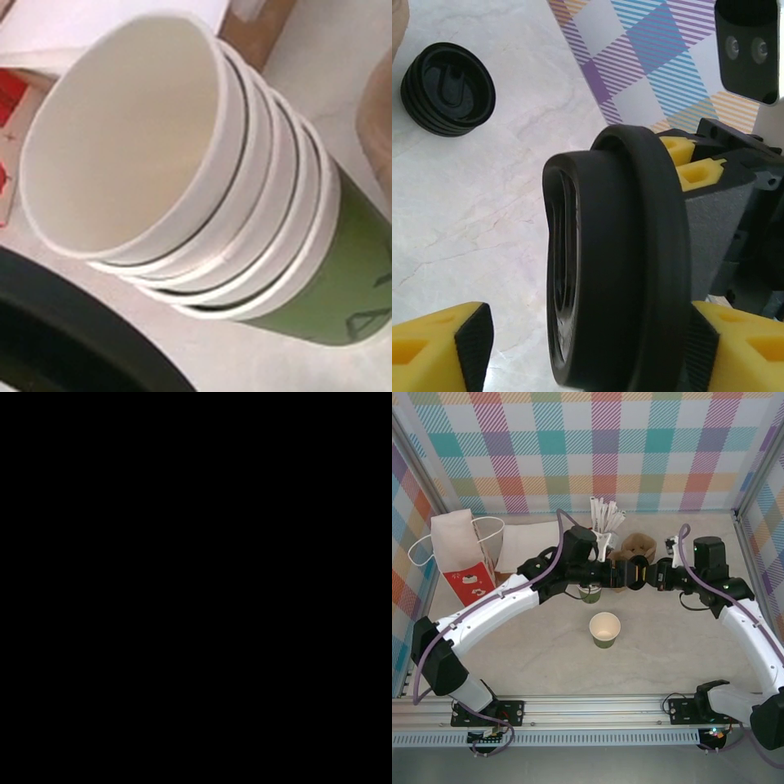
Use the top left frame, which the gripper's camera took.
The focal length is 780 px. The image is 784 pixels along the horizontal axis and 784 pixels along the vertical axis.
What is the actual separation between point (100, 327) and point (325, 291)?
22.9 cm

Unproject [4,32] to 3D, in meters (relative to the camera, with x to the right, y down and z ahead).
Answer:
(-0.134, -0.114, 0.550)

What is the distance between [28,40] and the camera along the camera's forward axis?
0.526 metres

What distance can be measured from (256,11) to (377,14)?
0.222 feet

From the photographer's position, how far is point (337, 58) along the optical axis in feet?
1.436

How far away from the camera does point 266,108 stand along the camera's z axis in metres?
0.248

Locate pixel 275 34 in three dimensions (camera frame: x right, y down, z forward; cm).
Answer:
(4.8, -9.6, 46.9)

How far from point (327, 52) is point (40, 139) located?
0.716 ft

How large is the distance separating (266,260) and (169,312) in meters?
0.193

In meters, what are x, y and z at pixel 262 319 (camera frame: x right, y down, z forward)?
(0.025, 0.047, 0.293)

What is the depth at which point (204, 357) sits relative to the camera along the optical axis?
1.358 feet

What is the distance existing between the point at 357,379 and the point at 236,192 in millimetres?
161

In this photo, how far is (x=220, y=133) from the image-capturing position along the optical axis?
0.223 metres

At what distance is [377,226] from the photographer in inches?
12.40

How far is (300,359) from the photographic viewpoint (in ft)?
1.241

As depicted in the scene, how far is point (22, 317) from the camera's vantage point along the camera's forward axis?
0.065 m

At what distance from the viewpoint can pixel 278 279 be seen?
0.269 metres
